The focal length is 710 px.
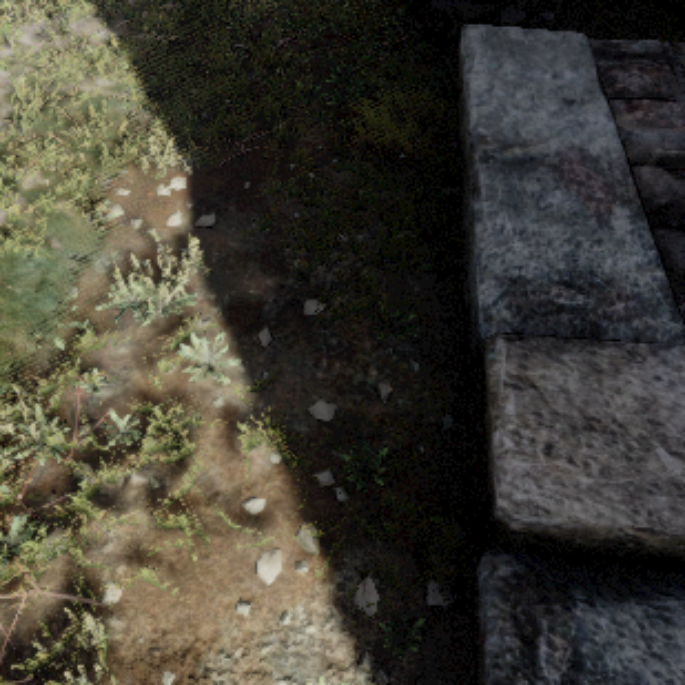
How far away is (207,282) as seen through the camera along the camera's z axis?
381 cm

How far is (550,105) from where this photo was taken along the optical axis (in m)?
3.75

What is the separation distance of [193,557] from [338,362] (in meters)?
1.14

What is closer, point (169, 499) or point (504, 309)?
point (504, 309)

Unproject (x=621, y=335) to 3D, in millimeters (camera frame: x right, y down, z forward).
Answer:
(1030, -55, 2853)

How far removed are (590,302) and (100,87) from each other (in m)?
3.48

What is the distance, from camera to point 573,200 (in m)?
3.28

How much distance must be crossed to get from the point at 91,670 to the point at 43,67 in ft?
12.4

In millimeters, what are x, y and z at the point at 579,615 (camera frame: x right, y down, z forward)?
(697, 797, 2428)

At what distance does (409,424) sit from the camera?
3.40 metres

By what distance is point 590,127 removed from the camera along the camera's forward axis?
365cm

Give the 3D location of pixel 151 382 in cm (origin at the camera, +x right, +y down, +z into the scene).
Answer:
(-94, 18, 343)

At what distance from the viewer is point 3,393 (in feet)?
10.9

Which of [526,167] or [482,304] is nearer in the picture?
[482,304]

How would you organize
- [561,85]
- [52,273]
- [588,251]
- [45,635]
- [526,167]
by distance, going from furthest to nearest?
[561,85] > [52,273] > [526,167] > [588,251] > [45,635]

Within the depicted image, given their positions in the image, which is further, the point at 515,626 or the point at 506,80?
the point at 506,80

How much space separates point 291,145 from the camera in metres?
4.52

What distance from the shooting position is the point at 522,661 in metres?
2.32

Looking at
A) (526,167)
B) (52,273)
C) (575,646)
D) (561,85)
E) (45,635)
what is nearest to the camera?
(575,646)

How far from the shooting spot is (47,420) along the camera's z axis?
3.27 metres

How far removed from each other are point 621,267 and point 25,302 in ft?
9.20

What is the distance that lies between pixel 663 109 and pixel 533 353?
1.98 meters

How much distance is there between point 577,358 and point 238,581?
1557 mm
